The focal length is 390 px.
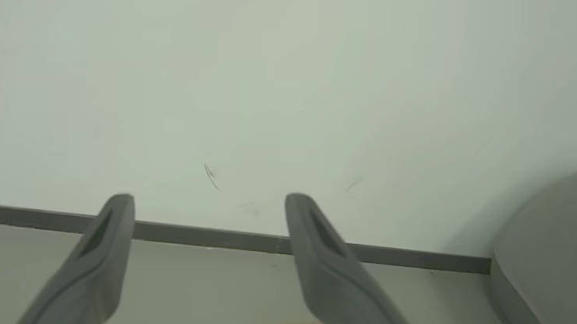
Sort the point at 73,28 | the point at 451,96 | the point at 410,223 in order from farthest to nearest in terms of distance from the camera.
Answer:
the point at 410,223 → the point at 451,96 → the point at 73,28

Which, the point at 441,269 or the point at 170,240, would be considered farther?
the point at 441,269

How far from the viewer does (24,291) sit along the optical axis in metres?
0.54

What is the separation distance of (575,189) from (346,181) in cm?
33.8

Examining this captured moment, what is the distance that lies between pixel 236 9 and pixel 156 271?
450mm

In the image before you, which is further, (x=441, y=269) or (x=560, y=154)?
(x=441, y=269)

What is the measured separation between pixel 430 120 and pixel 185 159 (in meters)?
0.39

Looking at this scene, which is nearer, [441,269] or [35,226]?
[35,226]

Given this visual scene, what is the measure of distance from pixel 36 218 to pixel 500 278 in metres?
0.86

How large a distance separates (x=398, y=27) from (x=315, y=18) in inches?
4.51

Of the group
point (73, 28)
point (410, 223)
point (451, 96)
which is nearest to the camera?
point (73, 28)

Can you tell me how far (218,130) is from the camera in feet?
1.98

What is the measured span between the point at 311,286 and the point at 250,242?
67.9 centimetres

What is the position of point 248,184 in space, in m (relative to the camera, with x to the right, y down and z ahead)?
(-0.071, 0.041, 0.677)

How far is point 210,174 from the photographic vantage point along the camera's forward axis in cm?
65.3

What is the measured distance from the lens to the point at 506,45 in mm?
583

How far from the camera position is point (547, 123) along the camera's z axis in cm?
67.5

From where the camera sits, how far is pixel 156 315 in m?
0.58

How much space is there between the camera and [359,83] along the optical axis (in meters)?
0.59

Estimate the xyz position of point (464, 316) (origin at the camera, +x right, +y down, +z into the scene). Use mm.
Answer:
(318, 284, 768)

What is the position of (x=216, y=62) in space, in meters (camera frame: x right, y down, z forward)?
(-0.101, -0.140, 0.536)

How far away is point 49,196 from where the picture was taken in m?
0.63

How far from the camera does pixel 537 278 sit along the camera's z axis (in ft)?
2.22
